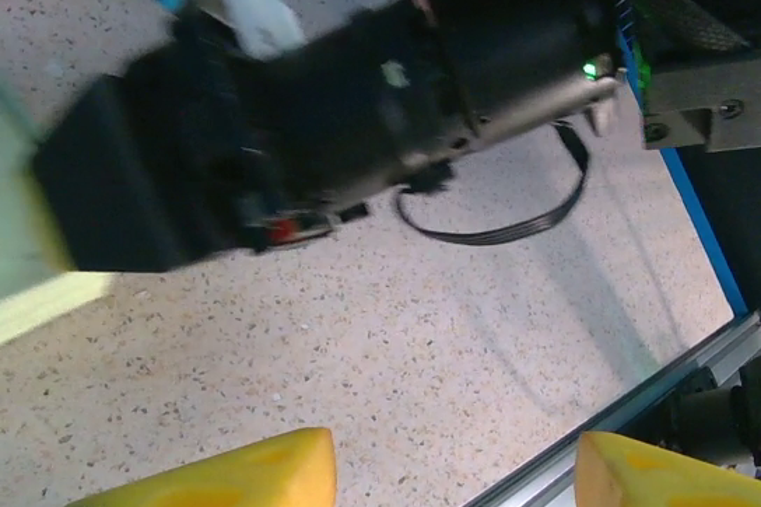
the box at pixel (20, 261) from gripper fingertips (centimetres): 14.8
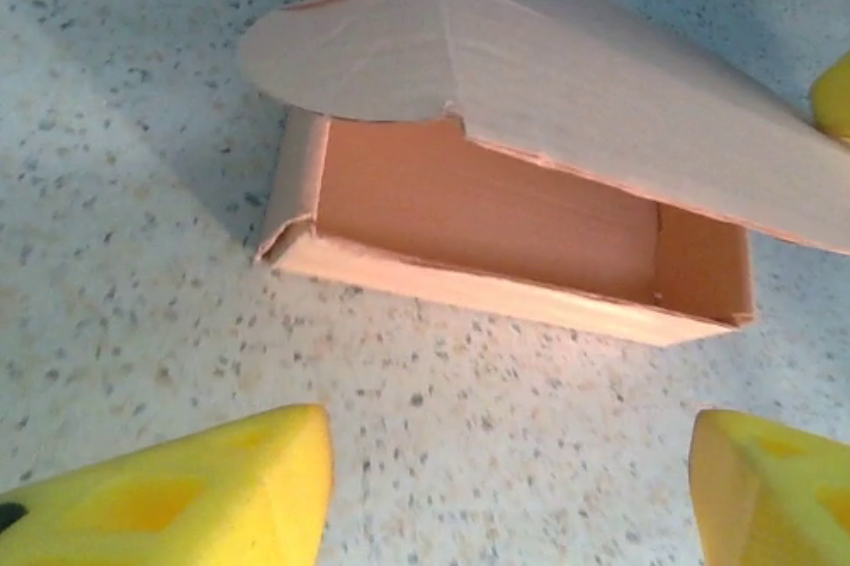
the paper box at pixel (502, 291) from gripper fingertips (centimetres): 9.4
